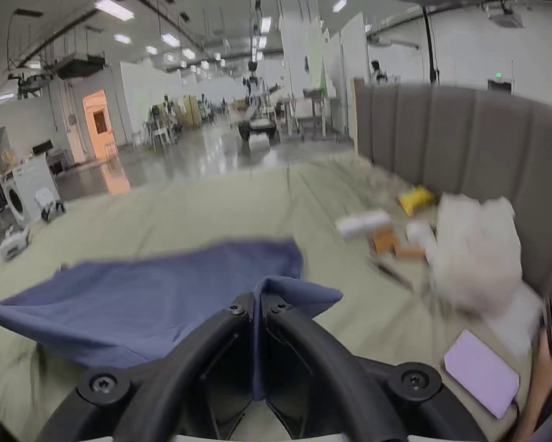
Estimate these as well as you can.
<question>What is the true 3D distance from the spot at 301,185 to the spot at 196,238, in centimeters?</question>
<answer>40.1</answer>
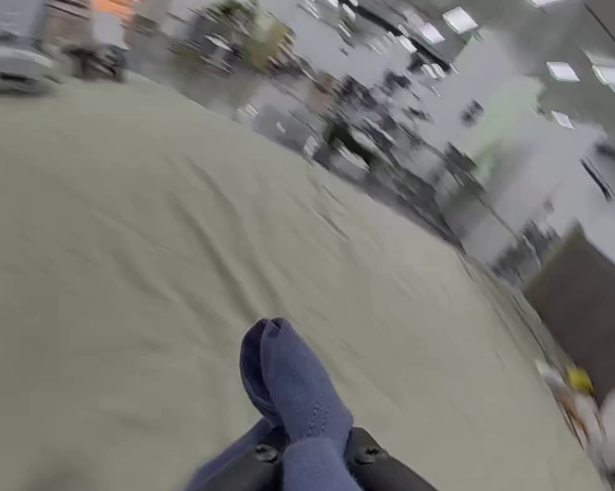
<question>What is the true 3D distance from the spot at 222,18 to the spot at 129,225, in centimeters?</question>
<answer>650.0</answer>
